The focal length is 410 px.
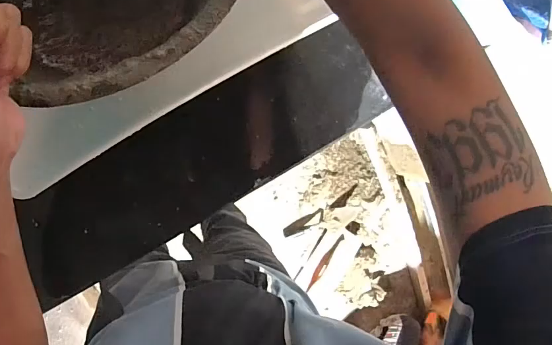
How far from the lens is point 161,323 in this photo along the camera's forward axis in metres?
0.343

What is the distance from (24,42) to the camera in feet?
0.596

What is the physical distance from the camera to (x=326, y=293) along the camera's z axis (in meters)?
1.533

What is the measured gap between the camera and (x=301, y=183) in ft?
4.863

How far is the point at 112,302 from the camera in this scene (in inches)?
16.89

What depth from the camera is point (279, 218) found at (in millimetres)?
1464

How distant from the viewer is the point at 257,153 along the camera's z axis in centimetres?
74.4

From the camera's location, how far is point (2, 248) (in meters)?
0.212

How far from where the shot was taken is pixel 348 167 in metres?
1.537
